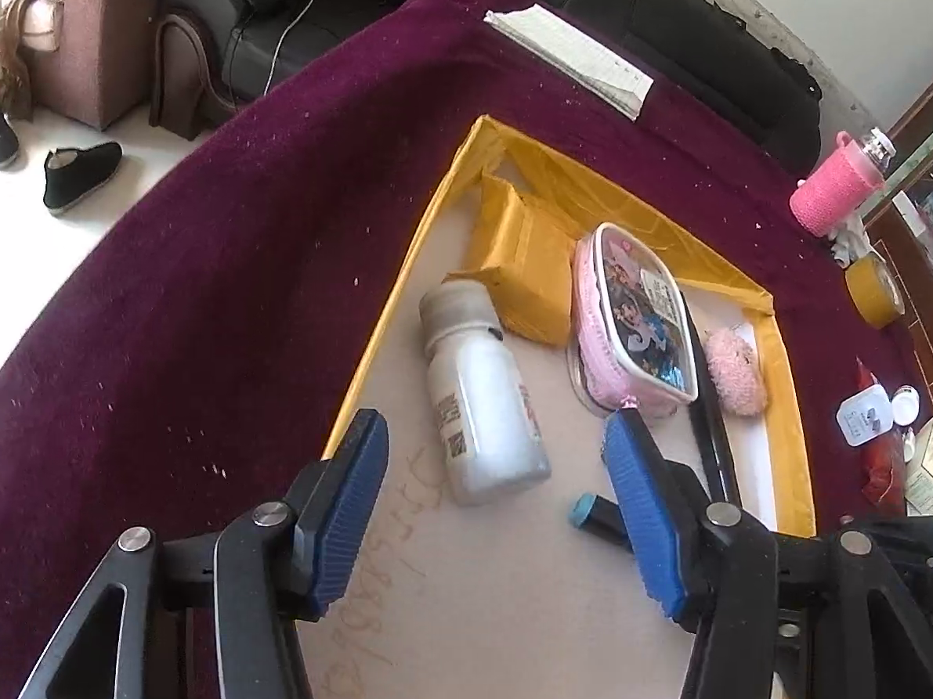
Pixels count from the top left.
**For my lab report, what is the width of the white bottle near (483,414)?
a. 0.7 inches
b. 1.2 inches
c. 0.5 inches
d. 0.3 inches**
b

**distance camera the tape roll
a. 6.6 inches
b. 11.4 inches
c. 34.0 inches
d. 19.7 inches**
d

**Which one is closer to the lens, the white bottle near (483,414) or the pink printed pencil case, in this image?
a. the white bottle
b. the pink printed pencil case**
a

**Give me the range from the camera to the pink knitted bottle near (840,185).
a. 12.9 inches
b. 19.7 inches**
b

